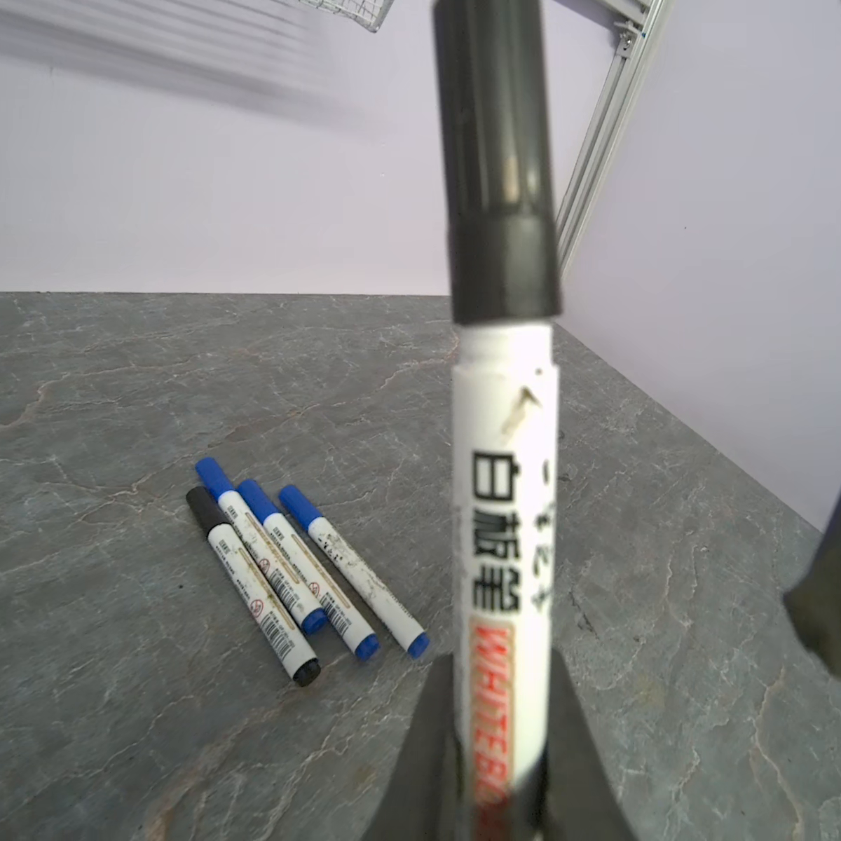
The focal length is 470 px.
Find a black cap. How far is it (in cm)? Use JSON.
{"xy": [488, 33], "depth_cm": 4.6}
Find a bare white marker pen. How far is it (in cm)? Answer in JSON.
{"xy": [404, 628], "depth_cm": 26.9}
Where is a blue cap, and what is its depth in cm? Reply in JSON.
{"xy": [297, 503], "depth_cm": 31.4}
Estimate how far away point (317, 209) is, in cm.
53.8
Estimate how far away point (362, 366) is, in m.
0.484
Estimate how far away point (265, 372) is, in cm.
42.6
